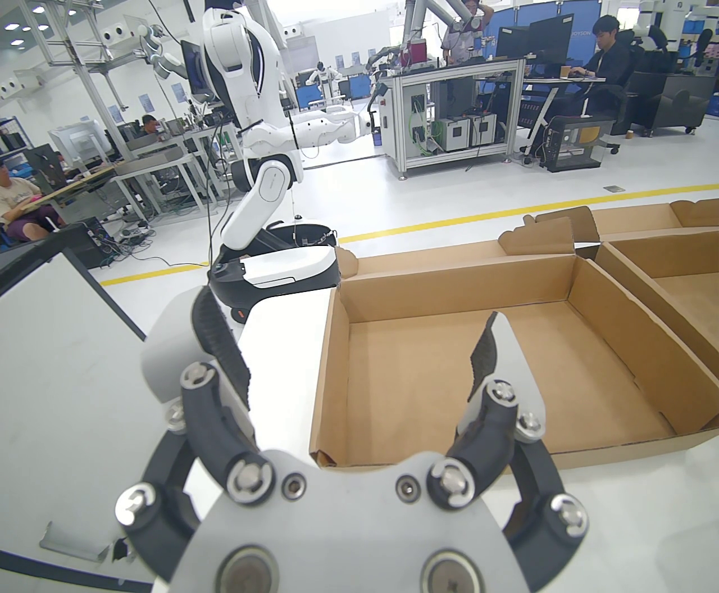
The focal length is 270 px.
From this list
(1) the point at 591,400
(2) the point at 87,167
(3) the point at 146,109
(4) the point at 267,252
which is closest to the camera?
(1) the point at 591,400

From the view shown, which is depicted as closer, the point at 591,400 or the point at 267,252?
the point at 591,400

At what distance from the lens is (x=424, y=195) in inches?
98.95

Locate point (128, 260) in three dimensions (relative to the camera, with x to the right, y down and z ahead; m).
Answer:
(-2.267, -0.406, 2.649)

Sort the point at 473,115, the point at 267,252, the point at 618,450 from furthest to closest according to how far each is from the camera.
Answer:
1. the point at 473,115
2. the point at 267,252
3. the point at 618,450

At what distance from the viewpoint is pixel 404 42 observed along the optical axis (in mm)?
2533

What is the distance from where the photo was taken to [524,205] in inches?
82.93

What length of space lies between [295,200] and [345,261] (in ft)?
9.194

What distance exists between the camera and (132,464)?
42.0cm

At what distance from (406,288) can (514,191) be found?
256.2cm

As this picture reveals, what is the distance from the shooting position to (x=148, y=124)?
322.5cm

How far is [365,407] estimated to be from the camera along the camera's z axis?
0.288 m

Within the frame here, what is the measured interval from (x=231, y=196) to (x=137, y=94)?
109.91 inches

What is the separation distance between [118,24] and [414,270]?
5029 millimetres

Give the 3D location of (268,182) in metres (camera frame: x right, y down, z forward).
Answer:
(-0.370, -0.530, 1.201)

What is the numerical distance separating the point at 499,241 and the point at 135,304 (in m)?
2.462

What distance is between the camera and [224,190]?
3455mm

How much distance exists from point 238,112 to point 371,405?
107.1cm

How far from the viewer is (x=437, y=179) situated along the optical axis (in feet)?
9.001

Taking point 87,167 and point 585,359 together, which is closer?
point 585,359

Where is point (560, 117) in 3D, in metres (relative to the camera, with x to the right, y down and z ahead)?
(1.892, -1.642, 2.260)

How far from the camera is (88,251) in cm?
260.8

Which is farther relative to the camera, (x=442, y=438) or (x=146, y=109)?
(x=146, y=109)
